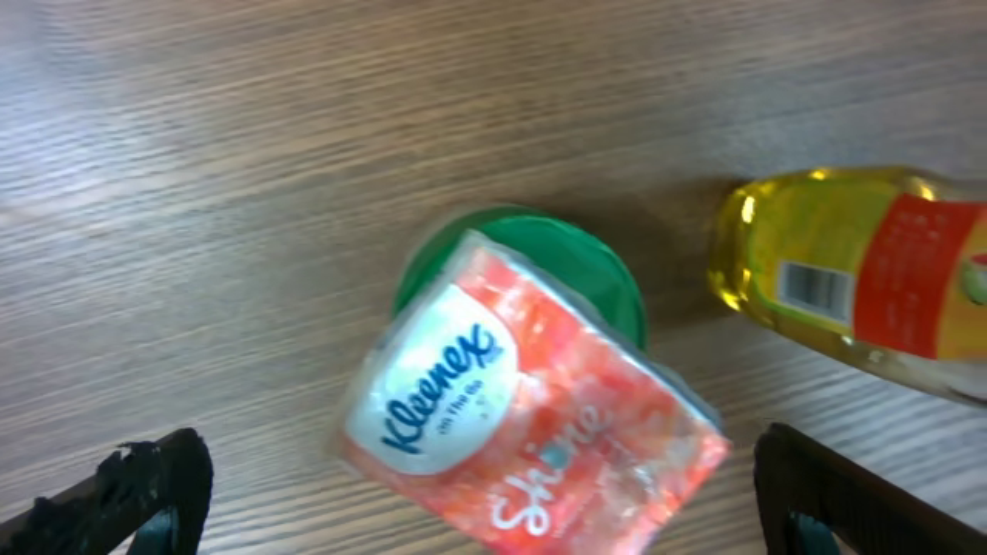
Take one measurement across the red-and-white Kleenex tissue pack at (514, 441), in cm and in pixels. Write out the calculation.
True size ≈ 5.1 cm
Edges: (448, 520), (608, 331)
Apparent size = √((608 - 448)² + (520 - 331)²) = 248 px
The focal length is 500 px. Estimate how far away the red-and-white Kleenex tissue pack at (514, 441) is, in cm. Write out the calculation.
Depth = focal length · true size / apparent size = 500 · 5.1 / 248 = 10.3 cm
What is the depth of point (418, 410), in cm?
9.6
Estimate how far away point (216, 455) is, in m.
0.209
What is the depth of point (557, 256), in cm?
12.2
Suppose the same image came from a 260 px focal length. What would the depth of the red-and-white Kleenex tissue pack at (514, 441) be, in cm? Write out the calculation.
Depth = focal length · true size / apparent size = 260 · 5.1 / 248 = 5.3 cm
